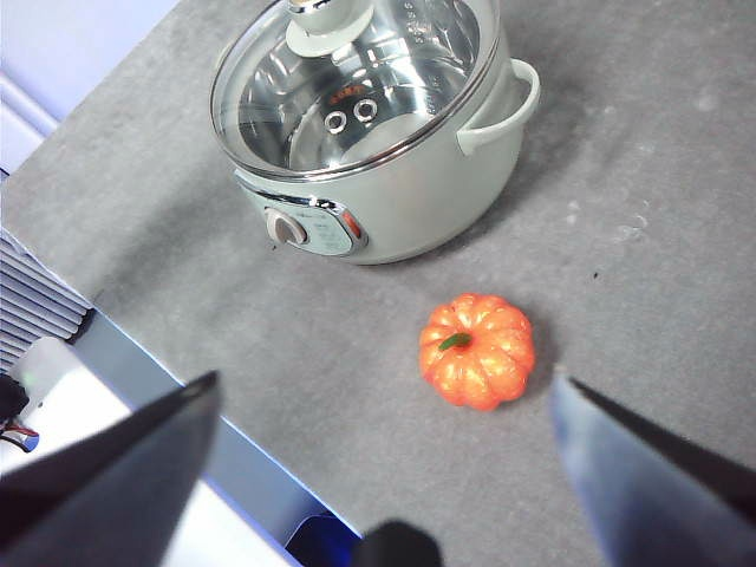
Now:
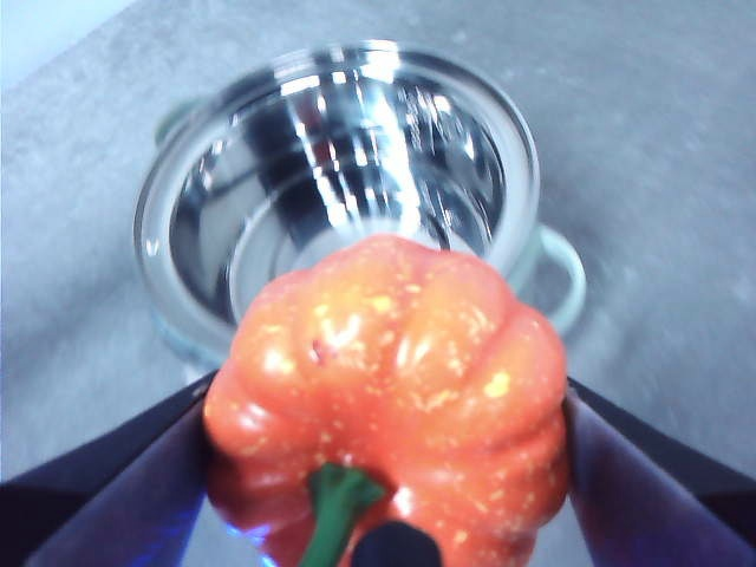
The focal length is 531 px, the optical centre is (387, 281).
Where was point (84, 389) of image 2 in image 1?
[195, 274]
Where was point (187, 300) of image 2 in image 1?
[258, 159]
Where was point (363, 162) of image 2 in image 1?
[377, 65]
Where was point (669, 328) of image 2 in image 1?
[642, 144]
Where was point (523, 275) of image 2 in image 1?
[495, 92]
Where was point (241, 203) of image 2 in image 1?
[289, 110]
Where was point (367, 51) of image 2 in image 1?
out of view
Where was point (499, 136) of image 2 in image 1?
[470, 1]
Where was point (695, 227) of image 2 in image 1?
[662, 64]
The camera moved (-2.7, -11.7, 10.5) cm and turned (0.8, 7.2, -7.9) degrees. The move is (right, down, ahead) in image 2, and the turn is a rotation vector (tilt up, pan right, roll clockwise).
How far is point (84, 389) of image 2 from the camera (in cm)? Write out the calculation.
Same point in image 1: (195, 274)
Lens distortion: small
Without the rotation = (195, 274) rotated by (-0.8, -7.2, 7.9) degrees = (118, 249)
Shift in y = 249 − 389 = -140 px
Pixels from centre = 249 − 281 = -32 px
Depth = (focal length × move down − pixels from centre × move ahead) / shift = (531 × (-11.7) − (-32) × 10.5) / (-140) = (-6212.7 − (-336)) / (-140) = -5876.7 / (-140) = 42.0 cm
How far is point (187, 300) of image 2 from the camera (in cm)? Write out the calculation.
Same point in image 1: (258, 159)
Lens distortion: small
Without the rotation = (258, 159) rotated by (-0.8, -7.2, 7.9) degrees = (204, 141)
Shift in y = 141 − 300 = -159 px
Pixels from centre = 141 − 281 = -140 px
Depth = (focal length × move down − pixels from centre × move ahead) / shift = (531 × (-11.7) − (-140) × 10.5) / (-159) = (-6212.7 − (-1470)) / (-159) = -4742.7 / (-159) = 29.8 cm
